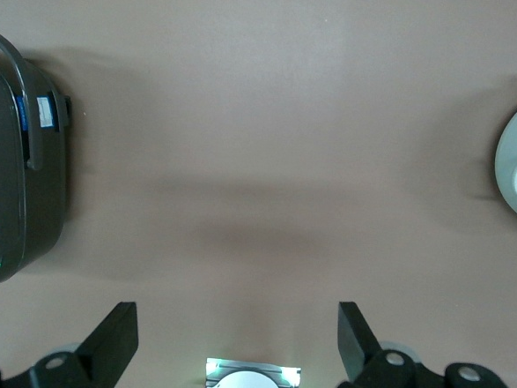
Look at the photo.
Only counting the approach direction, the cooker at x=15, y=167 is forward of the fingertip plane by 30.0 cm.
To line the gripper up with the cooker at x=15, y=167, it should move 32.2 cm left and 5.3 cm up.
